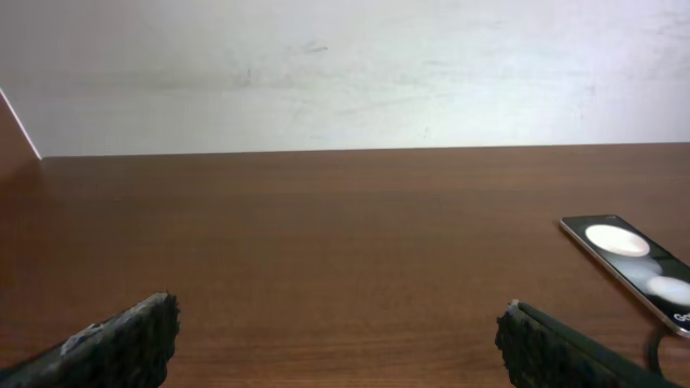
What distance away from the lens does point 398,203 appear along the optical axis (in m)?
0.47

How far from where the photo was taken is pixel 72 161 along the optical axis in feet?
2.04

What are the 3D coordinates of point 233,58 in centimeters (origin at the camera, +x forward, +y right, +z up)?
(55.0, -17.7, 21.4)

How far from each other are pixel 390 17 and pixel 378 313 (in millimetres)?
425

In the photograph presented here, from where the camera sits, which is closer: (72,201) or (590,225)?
(590,225)

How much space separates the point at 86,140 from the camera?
625 millimetres

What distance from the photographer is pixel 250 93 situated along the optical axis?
1.895ft

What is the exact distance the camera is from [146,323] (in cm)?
8.1

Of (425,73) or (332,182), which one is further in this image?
(425,73)

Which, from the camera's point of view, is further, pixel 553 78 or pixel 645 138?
pixel 645 138

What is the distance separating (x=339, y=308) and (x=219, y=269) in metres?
0.14

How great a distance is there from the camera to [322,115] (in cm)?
59.7

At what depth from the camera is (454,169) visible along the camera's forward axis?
54.6 cm

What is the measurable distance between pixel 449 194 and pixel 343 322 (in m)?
0.26

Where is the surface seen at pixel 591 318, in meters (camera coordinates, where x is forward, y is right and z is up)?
(0.297, 0.211, -0.106)

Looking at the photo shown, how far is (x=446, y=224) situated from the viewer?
0.42 m

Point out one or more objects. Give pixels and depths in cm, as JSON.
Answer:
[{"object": "phone", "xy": [636, 259], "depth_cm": 34.4}]

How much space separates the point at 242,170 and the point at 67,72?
0.33 metres
